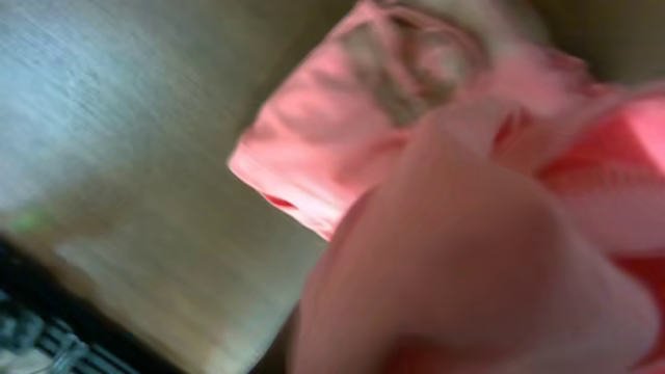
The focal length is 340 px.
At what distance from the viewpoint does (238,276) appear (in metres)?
0.28

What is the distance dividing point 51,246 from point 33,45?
173mm

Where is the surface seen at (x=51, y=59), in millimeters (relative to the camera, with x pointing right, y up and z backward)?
(-200, 91, -241)

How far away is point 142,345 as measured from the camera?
12.87 inches

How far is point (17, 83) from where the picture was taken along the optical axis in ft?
0.82

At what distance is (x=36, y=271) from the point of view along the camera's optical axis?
315 millimetres

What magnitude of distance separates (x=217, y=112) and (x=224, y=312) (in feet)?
0.57

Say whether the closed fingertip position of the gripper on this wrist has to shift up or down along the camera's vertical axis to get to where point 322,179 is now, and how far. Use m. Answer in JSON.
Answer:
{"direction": "up", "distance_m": 0.038}

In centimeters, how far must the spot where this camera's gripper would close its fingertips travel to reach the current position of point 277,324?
21.8

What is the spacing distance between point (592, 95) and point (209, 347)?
34.4cm

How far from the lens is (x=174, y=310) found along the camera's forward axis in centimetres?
30.4

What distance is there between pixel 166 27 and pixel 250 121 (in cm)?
8.1

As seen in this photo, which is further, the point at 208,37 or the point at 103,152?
the point at 103,152

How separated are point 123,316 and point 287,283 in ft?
0.57

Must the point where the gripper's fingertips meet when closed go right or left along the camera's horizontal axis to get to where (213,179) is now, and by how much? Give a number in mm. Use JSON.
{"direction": "left", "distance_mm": 87}

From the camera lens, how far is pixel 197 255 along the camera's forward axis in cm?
27.9

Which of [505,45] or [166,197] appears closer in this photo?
[505,45]

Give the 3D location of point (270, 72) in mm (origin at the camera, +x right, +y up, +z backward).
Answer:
(-38, 74, -220)

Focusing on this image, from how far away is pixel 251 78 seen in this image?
0.22 meters

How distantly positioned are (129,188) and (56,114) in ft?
0.25

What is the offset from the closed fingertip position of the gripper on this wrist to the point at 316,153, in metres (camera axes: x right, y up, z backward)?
(-0.007, 0.052, -0.086)

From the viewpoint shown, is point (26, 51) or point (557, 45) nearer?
point (557, 45)

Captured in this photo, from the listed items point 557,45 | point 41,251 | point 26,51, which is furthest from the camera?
point 41,251

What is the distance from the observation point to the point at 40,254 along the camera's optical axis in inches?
12.09

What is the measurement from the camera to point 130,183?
0.27m

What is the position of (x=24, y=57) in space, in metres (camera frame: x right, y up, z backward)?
(-0.222, 0.093, -0.243)

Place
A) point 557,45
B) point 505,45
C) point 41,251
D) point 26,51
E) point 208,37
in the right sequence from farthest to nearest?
point 41,251 → point 26,51 → point 208,37 → point 557,45 → point 505,45
